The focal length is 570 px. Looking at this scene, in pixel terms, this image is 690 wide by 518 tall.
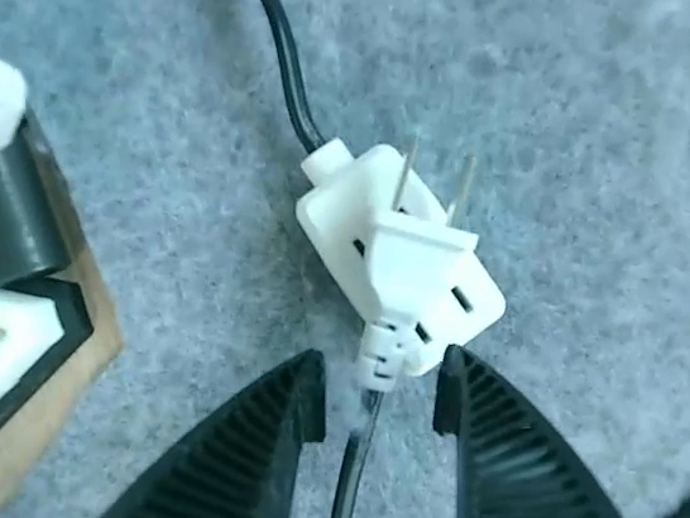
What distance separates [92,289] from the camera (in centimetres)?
14.4

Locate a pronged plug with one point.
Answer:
(417, 268)

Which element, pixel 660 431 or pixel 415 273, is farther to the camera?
pixel 660 431

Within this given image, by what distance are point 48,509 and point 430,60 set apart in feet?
0.483

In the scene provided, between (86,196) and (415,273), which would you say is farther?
(86,196)

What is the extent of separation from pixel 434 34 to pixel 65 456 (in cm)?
14.0

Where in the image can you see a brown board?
(101, 332)

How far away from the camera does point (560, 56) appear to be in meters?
0.145

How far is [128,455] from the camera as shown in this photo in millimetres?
145

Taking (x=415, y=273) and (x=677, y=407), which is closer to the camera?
(x=415, y=273)

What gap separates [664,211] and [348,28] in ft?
0.311

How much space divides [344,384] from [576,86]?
0.098m

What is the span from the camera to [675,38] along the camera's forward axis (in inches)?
5.74

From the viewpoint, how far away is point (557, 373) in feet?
0.484

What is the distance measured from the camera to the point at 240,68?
0.471ft

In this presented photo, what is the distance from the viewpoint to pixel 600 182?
14.6cm

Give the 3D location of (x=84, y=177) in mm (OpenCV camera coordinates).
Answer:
(-63, -20, 142)

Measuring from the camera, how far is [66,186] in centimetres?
14.1

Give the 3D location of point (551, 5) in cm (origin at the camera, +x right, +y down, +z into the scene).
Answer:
(5.3, -6.5, 14.5)
